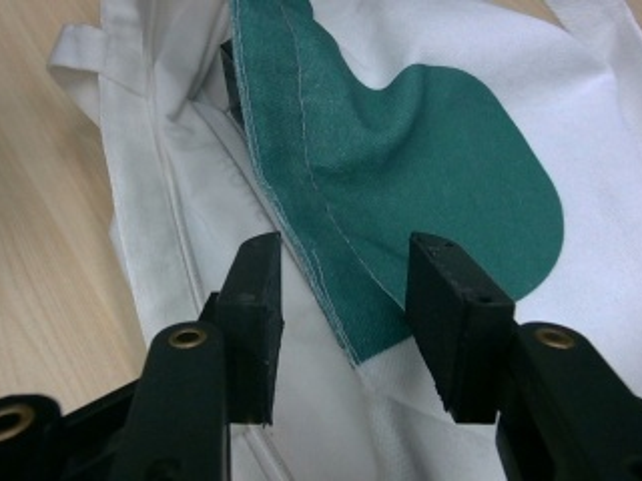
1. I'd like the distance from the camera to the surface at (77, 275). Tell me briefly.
Seen from the camera, the surface at (77, 275) lies at a depth of 21.3 centimetres.
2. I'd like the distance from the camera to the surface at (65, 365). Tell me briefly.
Seen from the camera, the surface at (65, 365) lies at a depth of 19.4 centimetres.
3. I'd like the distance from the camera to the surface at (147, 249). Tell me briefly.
Seen from the camera, the surface at (147, 249) lies at a depth of 19.0 centimetres.
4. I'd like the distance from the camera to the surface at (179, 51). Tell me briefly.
Seen from the camera, the surface at (179, 51) lies at a depth of 24.2 centimetres.
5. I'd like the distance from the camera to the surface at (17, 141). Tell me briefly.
Seen from the camera, the surface at (17, 141) lies at a depth of 24.4 centimetres.
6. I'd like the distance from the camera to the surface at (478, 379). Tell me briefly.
Seen from the camera, the surface at (478, 379) lies at a depth of 7.6 centimetres.
